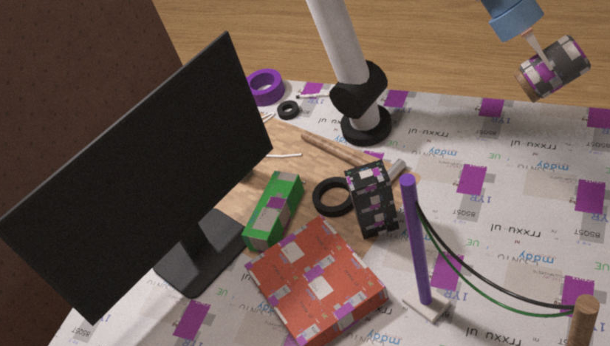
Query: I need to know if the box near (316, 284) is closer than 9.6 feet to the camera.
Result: Yes
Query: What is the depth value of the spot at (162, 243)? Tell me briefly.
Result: Estimated at 4.4 feet.
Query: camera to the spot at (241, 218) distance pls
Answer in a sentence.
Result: It's about 5.0 feet away.
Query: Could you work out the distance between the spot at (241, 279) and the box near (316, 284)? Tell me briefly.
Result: Close to 0.7 feet.
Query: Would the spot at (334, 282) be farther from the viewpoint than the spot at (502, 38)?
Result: Yes
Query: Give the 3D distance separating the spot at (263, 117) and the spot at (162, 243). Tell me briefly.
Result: Close to 1.8 feet.
